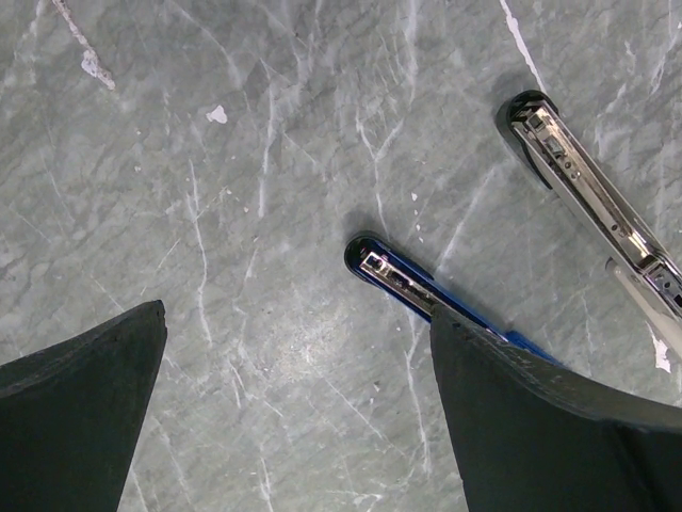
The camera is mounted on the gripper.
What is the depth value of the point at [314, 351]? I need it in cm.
33.7 centimetres
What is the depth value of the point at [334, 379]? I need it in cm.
34.5 centimetres
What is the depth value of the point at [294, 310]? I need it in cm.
32.7 centimetres
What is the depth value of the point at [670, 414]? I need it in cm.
6.9 centimetres
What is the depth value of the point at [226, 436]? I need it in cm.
35.5 centimetres
